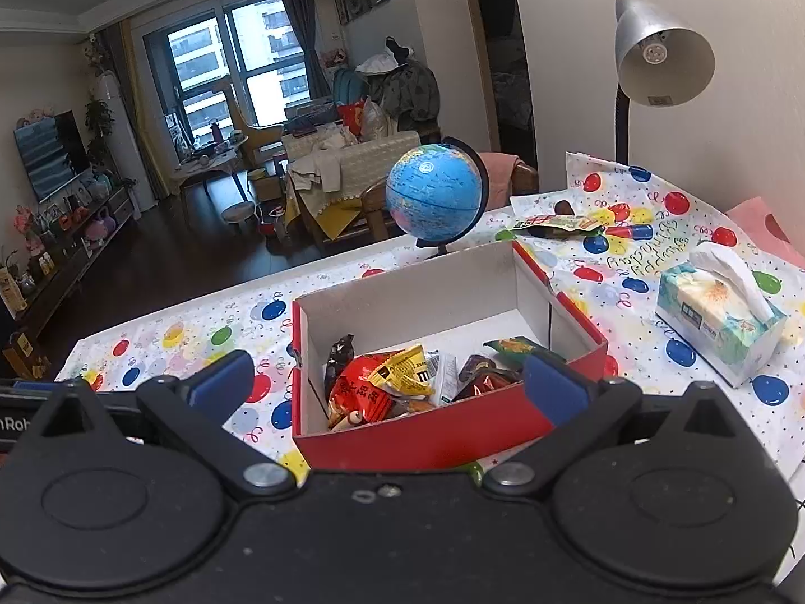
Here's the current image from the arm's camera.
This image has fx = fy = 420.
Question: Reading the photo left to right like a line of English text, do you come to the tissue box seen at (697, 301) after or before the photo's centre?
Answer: after

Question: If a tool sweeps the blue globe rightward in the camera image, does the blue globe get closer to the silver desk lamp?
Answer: yes

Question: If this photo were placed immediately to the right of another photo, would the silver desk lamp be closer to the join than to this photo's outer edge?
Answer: no

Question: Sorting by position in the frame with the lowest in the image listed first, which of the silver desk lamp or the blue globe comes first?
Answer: the blue globe

